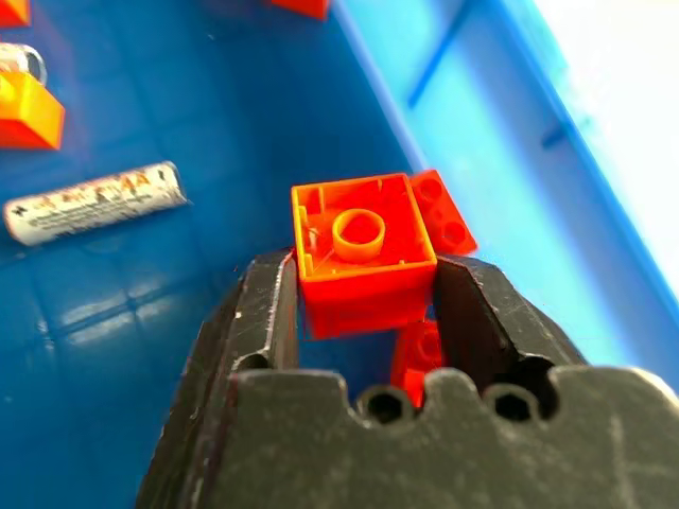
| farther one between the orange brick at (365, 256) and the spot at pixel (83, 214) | The spot at pixel (83, 214) |
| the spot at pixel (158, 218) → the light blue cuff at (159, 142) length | Not visible |
